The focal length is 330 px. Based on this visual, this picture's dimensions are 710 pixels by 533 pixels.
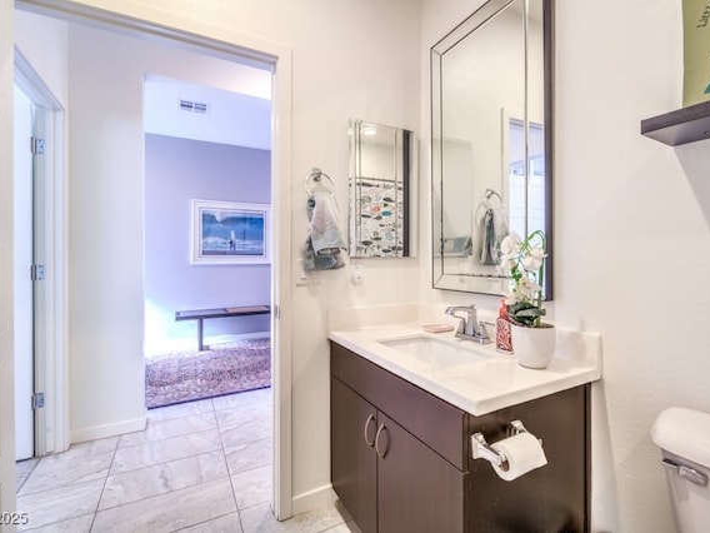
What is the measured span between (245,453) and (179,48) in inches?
83.3

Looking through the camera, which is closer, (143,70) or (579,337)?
(579,337)

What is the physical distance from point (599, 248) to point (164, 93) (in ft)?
11.5

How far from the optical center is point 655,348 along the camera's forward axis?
92 centimetres

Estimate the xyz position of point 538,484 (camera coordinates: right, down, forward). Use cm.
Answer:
(52, 62, 95)

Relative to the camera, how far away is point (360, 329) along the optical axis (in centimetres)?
159

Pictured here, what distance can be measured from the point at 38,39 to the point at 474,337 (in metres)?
2.56

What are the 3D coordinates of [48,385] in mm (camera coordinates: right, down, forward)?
(-1803, 703, 1969)

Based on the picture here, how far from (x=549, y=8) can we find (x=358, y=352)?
4.61 ft

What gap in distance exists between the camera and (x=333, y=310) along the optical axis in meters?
1.57

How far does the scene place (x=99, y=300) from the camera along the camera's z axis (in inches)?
84.8

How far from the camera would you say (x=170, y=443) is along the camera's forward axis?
2112 millimetres

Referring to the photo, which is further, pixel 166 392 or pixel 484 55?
pixel 166 392

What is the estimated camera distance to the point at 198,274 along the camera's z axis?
4.40 meters

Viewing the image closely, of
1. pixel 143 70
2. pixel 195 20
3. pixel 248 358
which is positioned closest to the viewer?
pixel 195 20

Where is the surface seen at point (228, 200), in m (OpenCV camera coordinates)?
(-1.73, -0.89, 4.55)

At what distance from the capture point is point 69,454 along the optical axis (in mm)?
1978

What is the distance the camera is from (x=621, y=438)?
3.25ft

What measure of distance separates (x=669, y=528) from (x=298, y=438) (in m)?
1.27

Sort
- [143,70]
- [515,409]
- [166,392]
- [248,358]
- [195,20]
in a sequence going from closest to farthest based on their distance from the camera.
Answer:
[515,409], [195,20], [143,70], [166,392], [248,358]

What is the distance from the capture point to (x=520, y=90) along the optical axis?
4.10ft

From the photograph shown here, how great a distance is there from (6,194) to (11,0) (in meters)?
0.59

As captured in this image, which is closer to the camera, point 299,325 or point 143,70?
point 299,325
